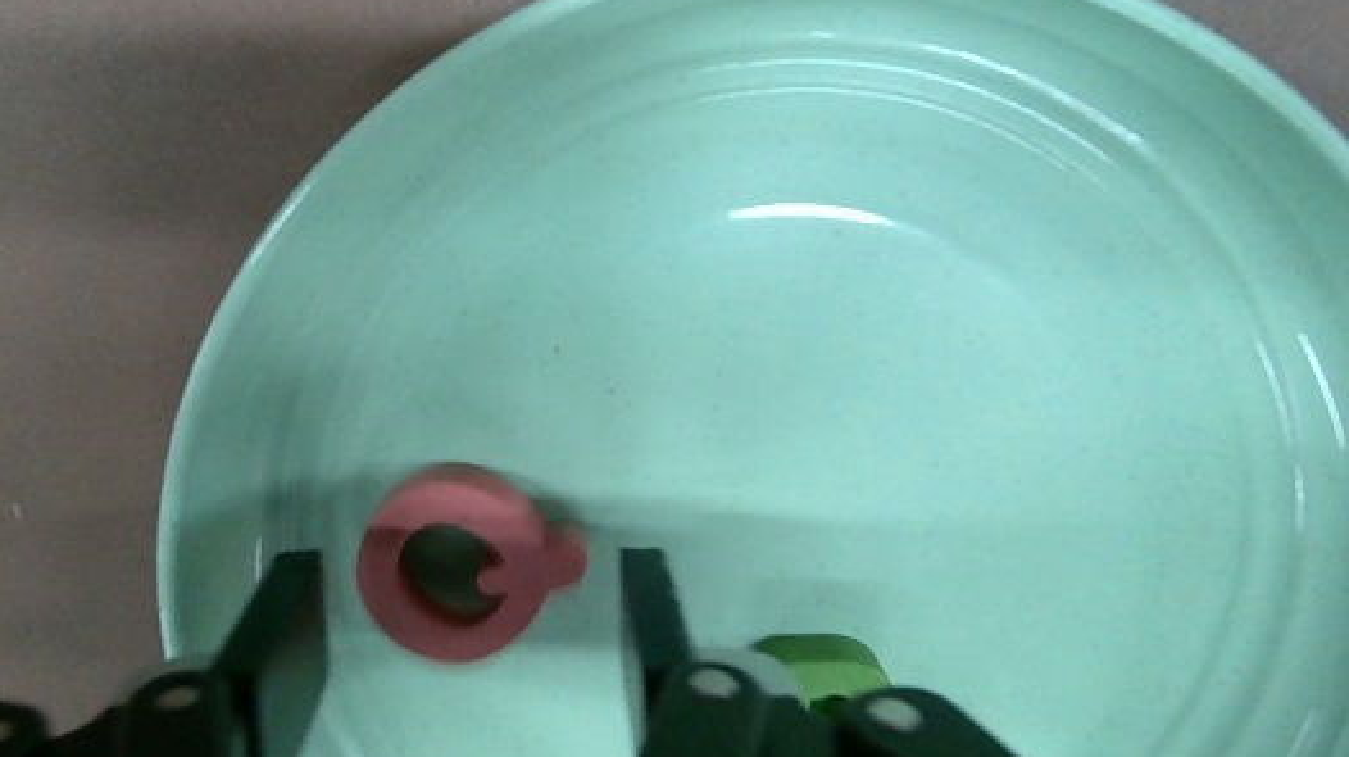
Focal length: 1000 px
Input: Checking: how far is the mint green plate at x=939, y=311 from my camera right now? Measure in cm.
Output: Looks like 16.0 centimeters.
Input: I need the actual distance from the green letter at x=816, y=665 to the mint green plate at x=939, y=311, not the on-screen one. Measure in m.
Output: approx 0.062 meters
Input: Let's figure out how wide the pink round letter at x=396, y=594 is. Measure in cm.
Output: That'd be about 3.1 centimeters.
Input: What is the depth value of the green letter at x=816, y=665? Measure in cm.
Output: The camera is 16.4 centimeters from the green letter at x=816, y=665.
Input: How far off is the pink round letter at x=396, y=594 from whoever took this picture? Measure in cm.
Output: Around 16.3 centimeters.
